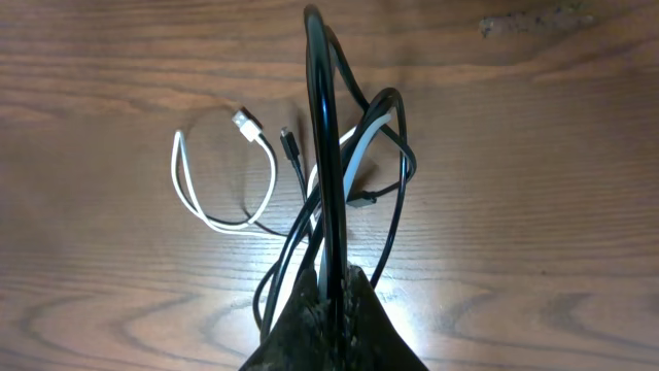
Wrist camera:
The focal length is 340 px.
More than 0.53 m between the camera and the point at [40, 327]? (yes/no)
No.
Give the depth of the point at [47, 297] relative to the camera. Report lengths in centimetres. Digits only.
35.5
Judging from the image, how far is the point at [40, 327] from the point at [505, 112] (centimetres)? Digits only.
51.5
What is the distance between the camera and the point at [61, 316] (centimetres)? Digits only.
35.8
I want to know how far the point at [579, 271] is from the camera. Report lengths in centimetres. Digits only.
28.3
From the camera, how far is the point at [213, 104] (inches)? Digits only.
11.8
